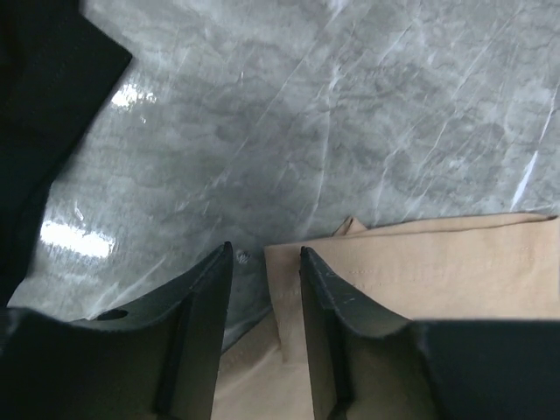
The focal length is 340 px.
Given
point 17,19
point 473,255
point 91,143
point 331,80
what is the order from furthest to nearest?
1. point 473,255
2. point 331,80
3. point 91,143
4. point 17,19

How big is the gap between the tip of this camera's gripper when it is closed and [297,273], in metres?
0.023

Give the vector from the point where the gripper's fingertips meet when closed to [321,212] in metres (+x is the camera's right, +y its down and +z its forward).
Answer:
(0.026, -0.018, 0.012)

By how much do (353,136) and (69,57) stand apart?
0.374 ft

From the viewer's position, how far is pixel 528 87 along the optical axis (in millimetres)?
178

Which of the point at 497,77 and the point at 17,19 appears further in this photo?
the point at 497,77

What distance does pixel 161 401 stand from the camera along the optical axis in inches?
2.73

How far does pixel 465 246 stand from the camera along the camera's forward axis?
0.188m

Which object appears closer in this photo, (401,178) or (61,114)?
(61,114)

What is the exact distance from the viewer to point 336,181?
0.160m

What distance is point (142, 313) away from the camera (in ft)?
0.245

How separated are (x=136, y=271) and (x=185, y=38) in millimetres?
95

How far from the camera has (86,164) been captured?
129 millimetres

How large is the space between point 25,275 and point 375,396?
0.457ft

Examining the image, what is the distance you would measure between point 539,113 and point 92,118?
220 mm

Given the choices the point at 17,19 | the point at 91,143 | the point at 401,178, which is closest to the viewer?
the point at 17,19

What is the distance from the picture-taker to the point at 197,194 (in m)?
0.143

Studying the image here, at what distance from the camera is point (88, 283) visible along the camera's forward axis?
13.9 cm

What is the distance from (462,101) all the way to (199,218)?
0.139 meters

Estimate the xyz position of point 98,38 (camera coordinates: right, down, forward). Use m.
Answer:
(-0.062, -0.060, 0.116)

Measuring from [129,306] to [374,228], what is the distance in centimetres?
12.4

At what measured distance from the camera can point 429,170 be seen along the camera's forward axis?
0.173 m

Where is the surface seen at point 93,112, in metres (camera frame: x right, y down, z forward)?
(-0.067, -0.036, 0.123)

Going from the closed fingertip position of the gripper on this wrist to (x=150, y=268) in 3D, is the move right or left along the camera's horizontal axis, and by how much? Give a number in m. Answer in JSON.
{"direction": "left", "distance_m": 0.049}

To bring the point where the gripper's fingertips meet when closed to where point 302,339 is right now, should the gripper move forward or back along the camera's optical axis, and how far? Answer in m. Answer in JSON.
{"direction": "forward", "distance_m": 0.022}

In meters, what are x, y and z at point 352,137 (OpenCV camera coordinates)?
(0.034, -0.034, 0.157)

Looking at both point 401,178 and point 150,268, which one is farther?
point 401,178
